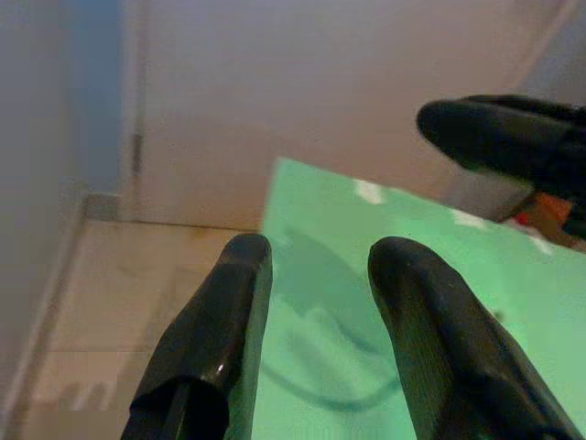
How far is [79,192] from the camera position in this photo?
0.86 m

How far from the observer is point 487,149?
15.0 cm

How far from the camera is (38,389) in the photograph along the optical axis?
2.195 ft

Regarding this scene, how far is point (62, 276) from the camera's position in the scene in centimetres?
81.2

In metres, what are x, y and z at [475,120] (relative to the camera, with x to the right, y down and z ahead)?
(0.073, -0.041, 0.152)

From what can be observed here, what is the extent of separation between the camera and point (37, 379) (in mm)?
681

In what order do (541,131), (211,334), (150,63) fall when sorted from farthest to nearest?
(150,63) > (541,131) > (211,334)

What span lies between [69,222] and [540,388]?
37.95 inches

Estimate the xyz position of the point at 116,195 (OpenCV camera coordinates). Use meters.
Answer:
(-0.425, -0.058, 0.875)

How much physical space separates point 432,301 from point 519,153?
0.10m

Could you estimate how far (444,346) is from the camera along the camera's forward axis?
0.204 feet

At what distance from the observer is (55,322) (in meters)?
0.76

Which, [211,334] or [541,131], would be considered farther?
[541,131]

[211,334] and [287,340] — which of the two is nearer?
[211,334]

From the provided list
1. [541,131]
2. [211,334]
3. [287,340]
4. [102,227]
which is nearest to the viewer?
[211,334]

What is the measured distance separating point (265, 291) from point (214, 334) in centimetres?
2.7

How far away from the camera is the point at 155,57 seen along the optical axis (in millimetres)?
695

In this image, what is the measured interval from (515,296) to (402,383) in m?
0.34

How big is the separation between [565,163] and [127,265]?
2.861 feet

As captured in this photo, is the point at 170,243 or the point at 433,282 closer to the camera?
the point at 433,282

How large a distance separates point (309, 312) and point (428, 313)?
0.656ft

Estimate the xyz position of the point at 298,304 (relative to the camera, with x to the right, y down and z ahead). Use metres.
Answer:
(0.001, 0.060, 0.264)

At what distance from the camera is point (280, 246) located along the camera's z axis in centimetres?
30.7
